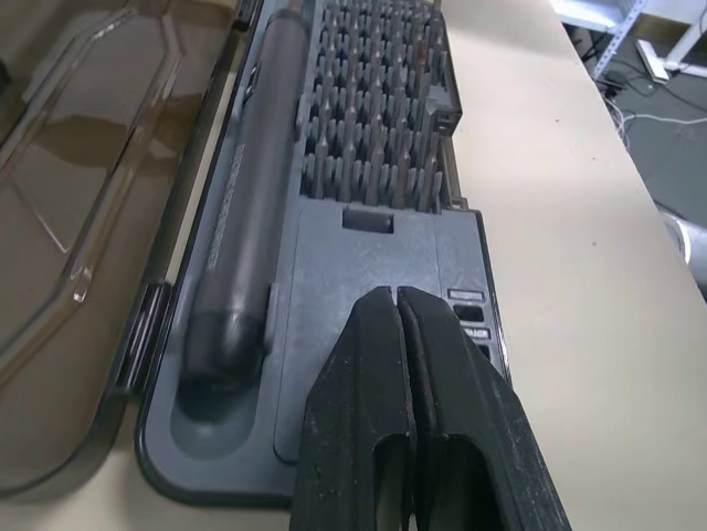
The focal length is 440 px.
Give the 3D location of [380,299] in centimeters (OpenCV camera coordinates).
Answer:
(0.6, 0.6, 8.9)

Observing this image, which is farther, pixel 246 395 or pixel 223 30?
pixel 223 30

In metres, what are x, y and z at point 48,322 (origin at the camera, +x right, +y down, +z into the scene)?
(-0.071, 0.013, 0.102)

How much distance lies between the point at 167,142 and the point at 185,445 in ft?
0.315

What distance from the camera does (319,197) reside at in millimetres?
130

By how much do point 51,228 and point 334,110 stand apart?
0.302ft

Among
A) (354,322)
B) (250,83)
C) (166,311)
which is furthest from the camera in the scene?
(250,83)

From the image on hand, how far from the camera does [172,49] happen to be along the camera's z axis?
6.60 inches

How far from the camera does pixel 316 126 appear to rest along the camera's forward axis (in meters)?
0.142

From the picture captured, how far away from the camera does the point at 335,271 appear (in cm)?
11.5

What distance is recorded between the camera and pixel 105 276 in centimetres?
11.0

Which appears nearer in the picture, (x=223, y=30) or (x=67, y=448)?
(x=67, y=448)

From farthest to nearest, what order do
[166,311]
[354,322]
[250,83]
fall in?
[250,83], [166,311], [354,322]

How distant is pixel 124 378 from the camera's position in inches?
3.79

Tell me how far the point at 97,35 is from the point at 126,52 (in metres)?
0.015

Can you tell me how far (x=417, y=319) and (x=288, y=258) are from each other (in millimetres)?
49

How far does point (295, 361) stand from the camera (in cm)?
9.9

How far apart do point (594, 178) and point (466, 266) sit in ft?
0.283

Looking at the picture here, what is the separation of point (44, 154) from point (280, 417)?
106 mm

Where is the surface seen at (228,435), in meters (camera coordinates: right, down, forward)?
(-0.026, 0.035, 0.091)

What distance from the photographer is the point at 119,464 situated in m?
0.090

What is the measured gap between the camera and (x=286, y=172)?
0.128m
